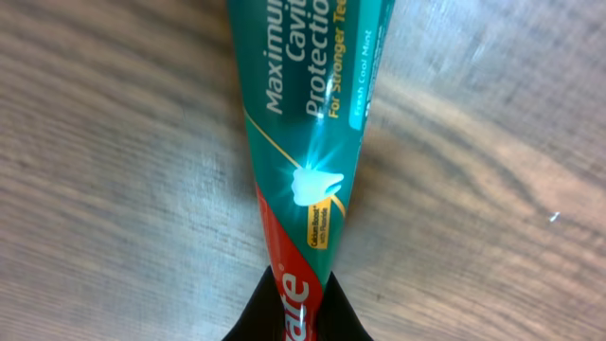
Prompt: Pixel 68,26 is how far from the camera? Roughly is fine.
Response: 3 in.

Prompt: What is the distance between pixel 369,170 and pixel 68,26, measured point to point? Roughly is fine.
Response: 3 in.

Prompt: Along the viewing direction, how far away is pixel 550,127? Roughly is fine.
Response: 3 in.

